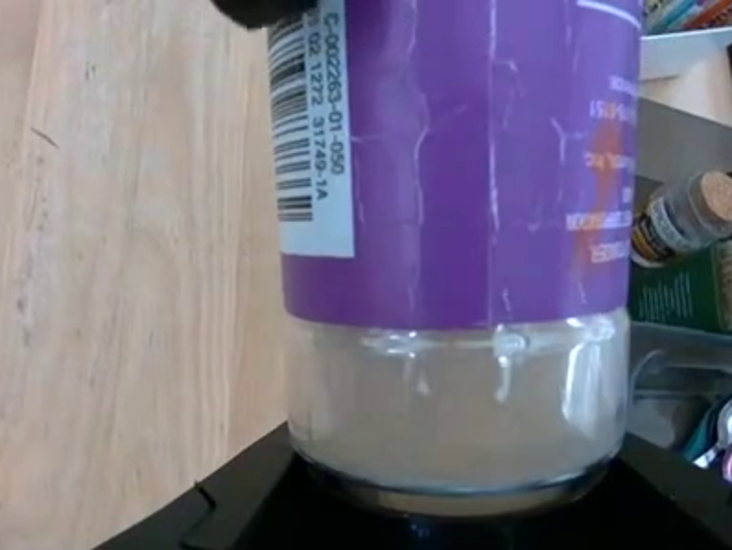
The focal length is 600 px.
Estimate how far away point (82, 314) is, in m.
0.244
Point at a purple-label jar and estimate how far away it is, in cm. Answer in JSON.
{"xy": [456, 100], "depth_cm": 6.1}
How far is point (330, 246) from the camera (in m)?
0.070
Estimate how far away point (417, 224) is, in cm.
6.5
